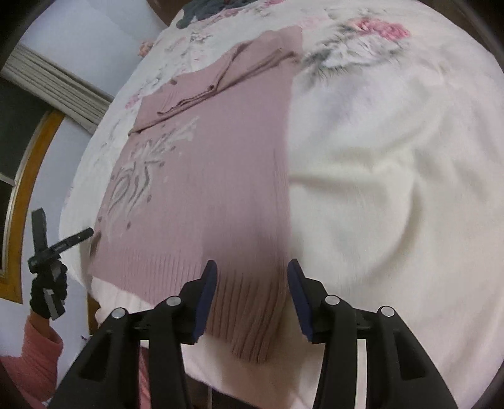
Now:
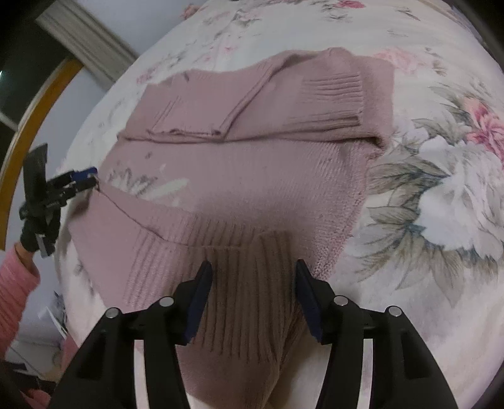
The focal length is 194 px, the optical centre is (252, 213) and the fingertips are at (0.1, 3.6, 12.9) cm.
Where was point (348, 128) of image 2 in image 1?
[277, 56]
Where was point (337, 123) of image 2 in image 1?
[272, 56]
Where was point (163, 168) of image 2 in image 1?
[178, 123]
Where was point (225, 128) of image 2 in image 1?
[215, 84]
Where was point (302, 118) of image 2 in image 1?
[255, 64]
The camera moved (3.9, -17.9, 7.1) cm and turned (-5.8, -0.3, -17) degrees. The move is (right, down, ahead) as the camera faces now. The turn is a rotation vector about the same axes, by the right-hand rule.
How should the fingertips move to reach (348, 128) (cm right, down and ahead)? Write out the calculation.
Same point in image 1: (277, 56)
Lens distortion: too large to triangulate
Depth: about 13.3 cm
Right of the camera: about 7.9 cm
Down from the camera: about -6.9 cm
Offset = (right, down, depth) - fingertips = (7.9, -6.9, 13.3) - (0.1, 3.6, 12.9) = (7.8, -10.5, 0.4) cm
Between the fingers? no
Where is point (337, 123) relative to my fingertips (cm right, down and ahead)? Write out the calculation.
Same point in image 1: (272, 56)
Lens distortion: too large to triangulate
Depth: about 13.8 cm
Right of the camera: about 7.1 cm
Down from the camera: about -7.5 cm
Offset = (right, down, depth) - fingertips = (7.1, -7.5, 13.8) - (0.1, 3.6, 12.9) = (7.0, -11.1, 0.9) cm
Between the fingers? no
